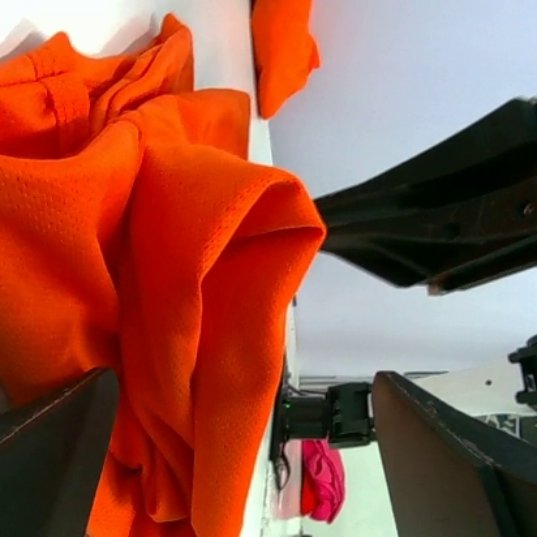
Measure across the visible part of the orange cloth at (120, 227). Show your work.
Real size ≈ 13.2 cm
Edge pixels: (23, 56), (253, 461)
Apparent size = √((253 − 23)² + (461 − 56)²) = 466 px
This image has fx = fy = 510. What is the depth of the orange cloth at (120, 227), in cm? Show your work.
Distance = focal length × real size ÷ apparent size = 510 × 13.2 ÷ 466 = 14.4 cm
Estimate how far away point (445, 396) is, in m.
0.603
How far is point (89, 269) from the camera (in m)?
0.126
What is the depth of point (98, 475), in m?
0.137
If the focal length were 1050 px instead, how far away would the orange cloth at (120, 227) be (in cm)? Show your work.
Distance = focal length × real size ÷ apparent size = 1050 × 13.2 ÷ 466 = 29.7 cm
